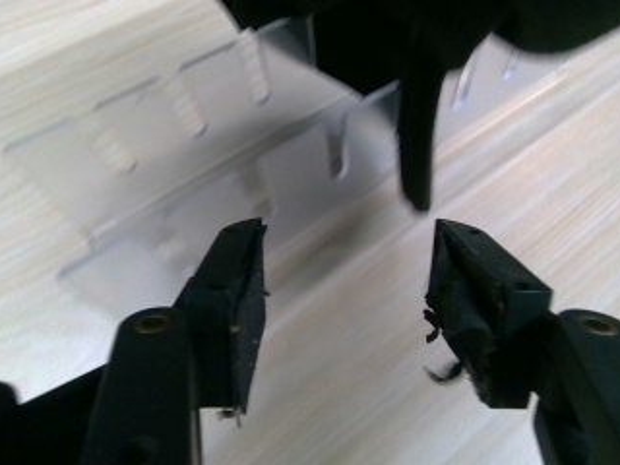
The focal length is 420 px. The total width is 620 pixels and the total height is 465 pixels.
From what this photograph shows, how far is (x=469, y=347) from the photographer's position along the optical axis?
0.264ft

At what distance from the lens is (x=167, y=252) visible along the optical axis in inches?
5.03

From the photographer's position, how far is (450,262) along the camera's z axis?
3.86 inches

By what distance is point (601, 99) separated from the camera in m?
0.264

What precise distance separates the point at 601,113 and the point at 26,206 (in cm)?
35.0

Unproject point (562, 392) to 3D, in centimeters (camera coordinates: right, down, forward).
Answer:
(4.1, 2.6, 6.7)

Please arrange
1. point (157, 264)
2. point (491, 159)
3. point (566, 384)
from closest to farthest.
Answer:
point (566, 384)
point (157, 264)
point (491, 159)

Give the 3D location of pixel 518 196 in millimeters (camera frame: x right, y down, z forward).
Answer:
(115, -20, 230)

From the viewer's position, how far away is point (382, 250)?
218mm

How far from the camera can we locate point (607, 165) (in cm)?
23.9

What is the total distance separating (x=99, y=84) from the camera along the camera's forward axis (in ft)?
0.947

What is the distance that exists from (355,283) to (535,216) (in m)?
0.106

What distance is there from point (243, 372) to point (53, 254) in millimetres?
189

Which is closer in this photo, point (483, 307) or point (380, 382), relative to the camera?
point (483, 307)

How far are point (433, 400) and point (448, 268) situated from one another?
10.7 centimetres

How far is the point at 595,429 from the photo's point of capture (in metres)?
0.054

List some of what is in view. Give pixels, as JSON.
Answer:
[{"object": "clear plastic rack", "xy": [194, 146]}]
